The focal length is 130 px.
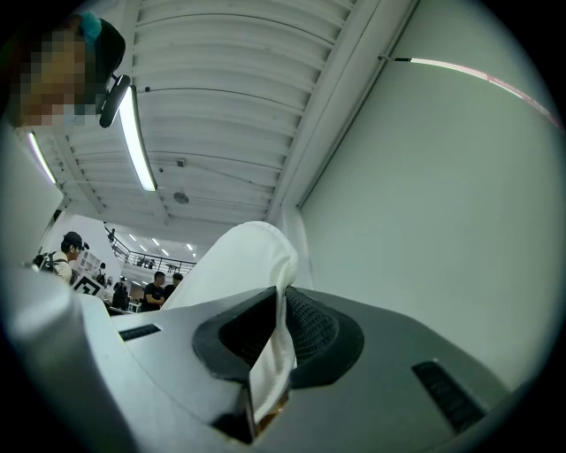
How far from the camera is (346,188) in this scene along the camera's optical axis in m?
0.884

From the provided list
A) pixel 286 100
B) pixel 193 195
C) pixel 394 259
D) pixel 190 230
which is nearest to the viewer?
pixel 394 259

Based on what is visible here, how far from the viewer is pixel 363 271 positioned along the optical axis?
0.661 m

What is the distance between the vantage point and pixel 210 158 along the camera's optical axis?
129.6 centimetres

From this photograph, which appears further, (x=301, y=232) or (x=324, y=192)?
(x=301, y=232)

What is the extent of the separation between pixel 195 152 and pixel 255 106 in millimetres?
792

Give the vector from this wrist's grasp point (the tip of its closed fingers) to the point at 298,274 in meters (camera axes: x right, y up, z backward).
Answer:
(0.138, -0.395, -1.038)

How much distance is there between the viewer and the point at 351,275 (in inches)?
29.25

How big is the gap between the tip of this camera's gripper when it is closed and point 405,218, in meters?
0.668

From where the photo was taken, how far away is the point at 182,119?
902mm

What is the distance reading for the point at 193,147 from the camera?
1.149 metres

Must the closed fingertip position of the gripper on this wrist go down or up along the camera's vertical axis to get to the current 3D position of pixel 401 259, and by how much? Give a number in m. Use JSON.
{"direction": "down", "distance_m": 0.103}

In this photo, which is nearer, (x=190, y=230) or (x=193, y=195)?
(x=193, y=195)

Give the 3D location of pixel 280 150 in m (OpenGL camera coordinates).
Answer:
(-0.032, 0.794, -1.335)

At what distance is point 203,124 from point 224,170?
1.820 ft

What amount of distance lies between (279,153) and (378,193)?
3.634 feet

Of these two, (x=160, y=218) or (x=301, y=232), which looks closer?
(x=301, y=232)

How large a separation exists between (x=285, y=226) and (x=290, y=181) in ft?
1.653

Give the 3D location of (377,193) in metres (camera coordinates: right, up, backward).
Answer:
(0.512, 0.171, -0.638)

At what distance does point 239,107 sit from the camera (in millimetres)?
936

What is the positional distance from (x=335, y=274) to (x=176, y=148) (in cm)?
195.7

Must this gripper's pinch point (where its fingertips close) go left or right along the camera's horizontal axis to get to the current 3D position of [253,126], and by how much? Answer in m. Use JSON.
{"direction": "left", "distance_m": 0.283}

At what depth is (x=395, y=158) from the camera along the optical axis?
52.1 cm

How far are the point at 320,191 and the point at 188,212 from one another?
2054mm

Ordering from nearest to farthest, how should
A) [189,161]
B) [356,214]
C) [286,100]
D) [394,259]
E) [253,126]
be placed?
[394,259], [356,214], [286,100], [253,126], [189,161]

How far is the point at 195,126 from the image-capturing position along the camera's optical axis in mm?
992

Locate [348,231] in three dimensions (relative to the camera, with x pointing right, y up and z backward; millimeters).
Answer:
(426, -45, -823)
